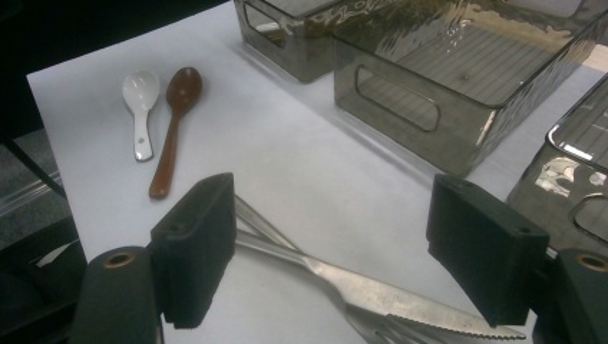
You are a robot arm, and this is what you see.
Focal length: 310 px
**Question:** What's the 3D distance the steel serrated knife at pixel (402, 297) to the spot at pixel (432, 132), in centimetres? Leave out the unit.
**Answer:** 12.9

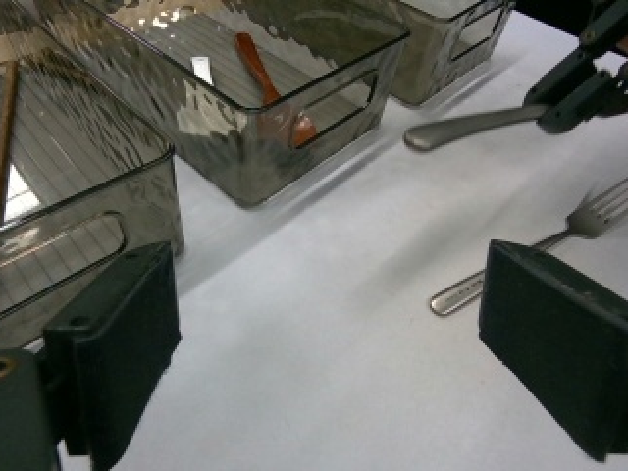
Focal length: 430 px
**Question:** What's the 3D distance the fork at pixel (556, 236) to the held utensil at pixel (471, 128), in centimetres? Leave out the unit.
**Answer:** 12.2

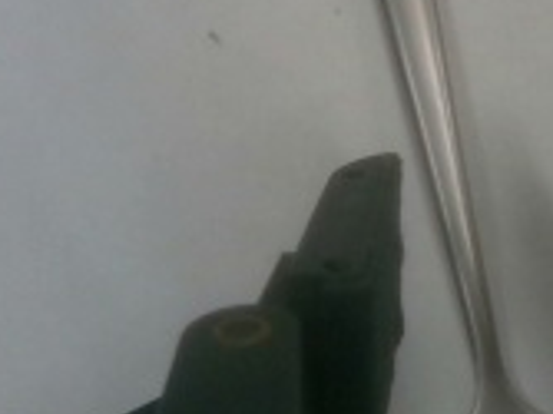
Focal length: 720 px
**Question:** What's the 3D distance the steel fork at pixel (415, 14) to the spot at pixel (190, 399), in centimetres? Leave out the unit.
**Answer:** 9.1

